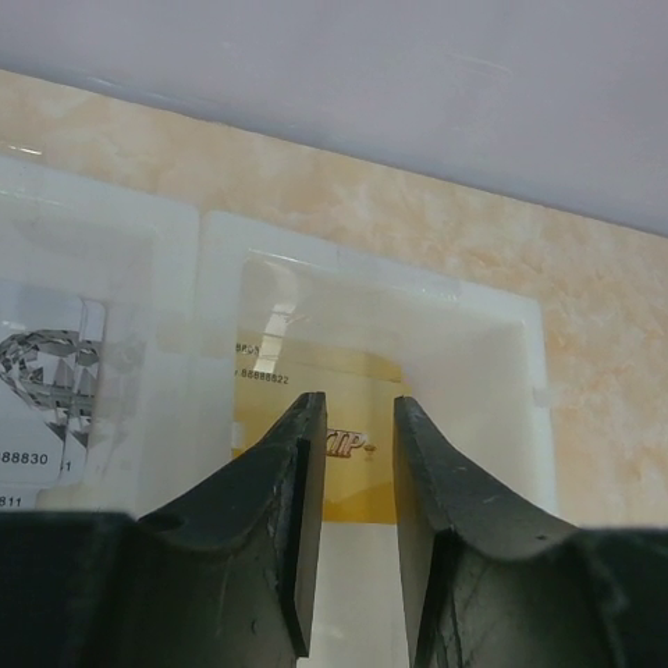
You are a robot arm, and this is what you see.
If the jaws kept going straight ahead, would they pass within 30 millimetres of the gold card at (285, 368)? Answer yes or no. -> no
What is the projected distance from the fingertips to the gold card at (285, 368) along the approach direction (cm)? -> ~4.6 centimetres
